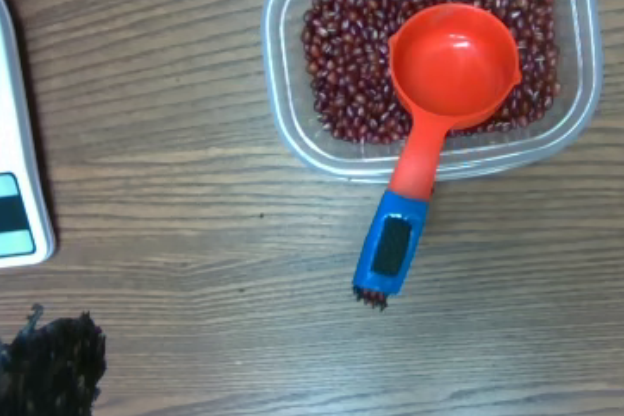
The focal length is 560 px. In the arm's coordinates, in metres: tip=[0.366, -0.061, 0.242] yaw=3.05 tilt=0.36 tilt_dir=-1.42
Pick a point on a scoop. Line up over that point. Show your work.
Scoop: at (455, 52)
Spot straight below the gripper: (414, 191)
Gap right in the picture ~ 0.020 m
Gap up in the picture ~ 0.066 m
Picture right, in the arm's axes = (cos(yaw), sin(yaw)) = (cos(3.05), sin(3.05)) = (-0.996, 0.091)
Picture up, in the arm's axes = (-sin(yaw), cos(yaw)) = (-0.091, -0.996)
Move = gap right * picture right + gap up * picture up = 0.020 * (-0.996, 0.091) + 0.066 * (-0.091, -0.996) = (-0.026, -0.064) m
Goal = tip + move = (0.366, -0.061) + (-0.026, -0.064) = (0.340, -0.125) m
Length of the move = sqrt((-0.026)**2 + (-0.064)**2) = 0.069 m
Lined up already (within 0.02 m)? 0.069 >= 0.02, so no
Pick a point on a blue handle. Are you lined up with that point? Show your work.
Blue handle: at (390, 247)
Spot straight below the gripper: (414, 191)
Gap right in the picture ~ -0.011 m
Gap up in the picture ~ -0.025 m
Picture right, in the arm's axes = (cos(yaw), sin(yaw)) = (cos(3.05), sin(3.05)) = (-0.996, 0.091)
Picture up, in the arm's axes = (-sin(yaw), cos(yaw)) = (-0.091, -0.996)
Move = gap right * picture right + gap up * picture up = -0.011 * (-0.996, 0.091) + (-0.025) * (-0.091, -0.996) = (0.013, 0.024) m
Goal = tip + move = (0.366, -0.061) + (0.013, 0.024) = (0.379, -0.037) m
Length of the move = sqrt(0.013**2 + 0.024**2) = 0.027 m
Lined up (within 0.02 m)? 0.027 >= 0.02, so no
